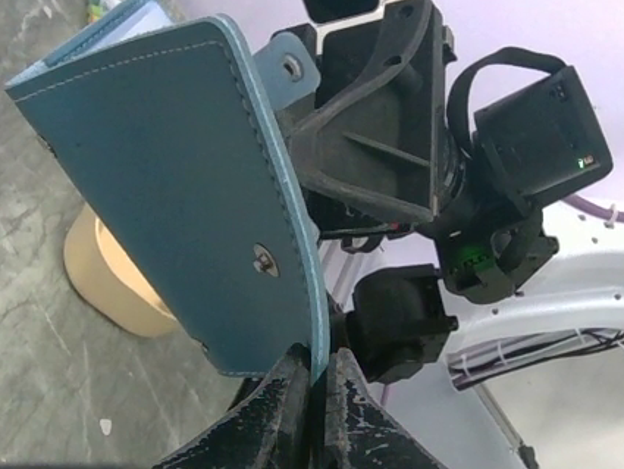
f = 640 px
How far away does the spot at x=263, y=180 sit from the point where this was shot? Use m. 0.132 m.
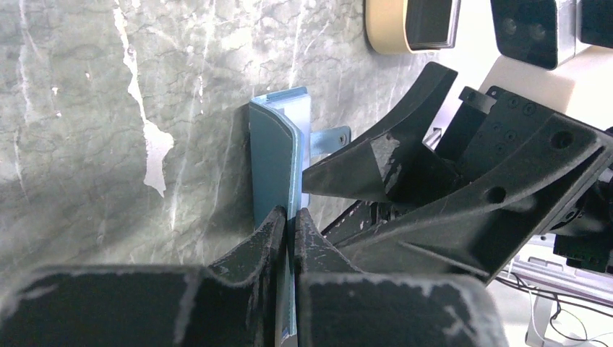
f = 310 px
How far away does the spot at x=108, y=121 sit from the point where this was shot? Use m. 0.137 m.
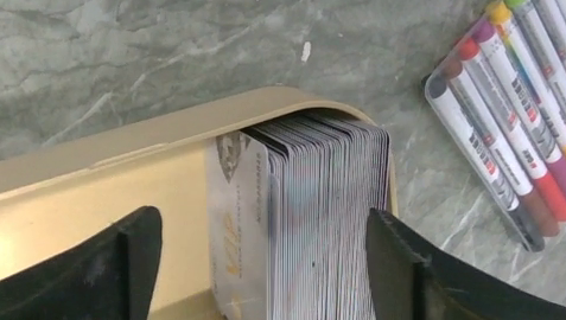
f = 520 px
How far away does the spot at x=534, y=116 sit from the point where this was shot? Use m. 0.271 m.
